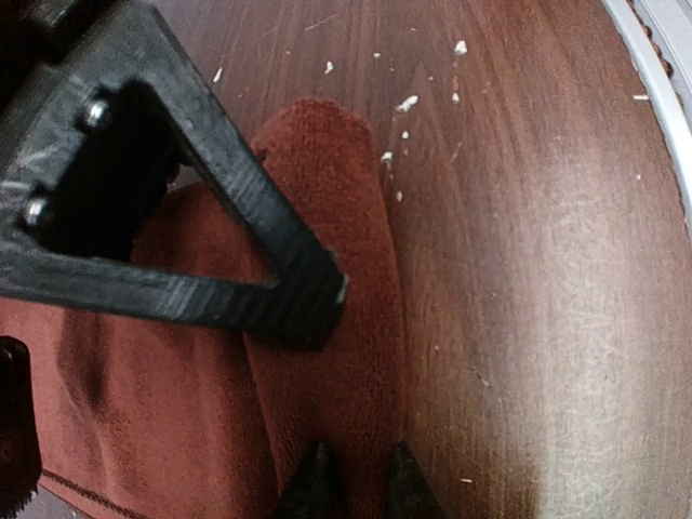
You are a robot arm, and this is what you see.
Tell me if point column 309, row 235 is beyond 30 millimetres from the camera. Answer yes or no.
yes
hey which is further back, point column 281, row 79 or point column 507, row 368
point column 281, row 79
Which is closer to where the photo was taken from, point column 410, row 169 or point column 200, row 105?
point column 200, row 105
Tell me if point column 355, row 48 is farther away than point column 602, row 446. Answer yes or no.
yes
Roughly how far is point column 410, row 169 from point column 507, row 368 in the actual scene?
67 millimetres
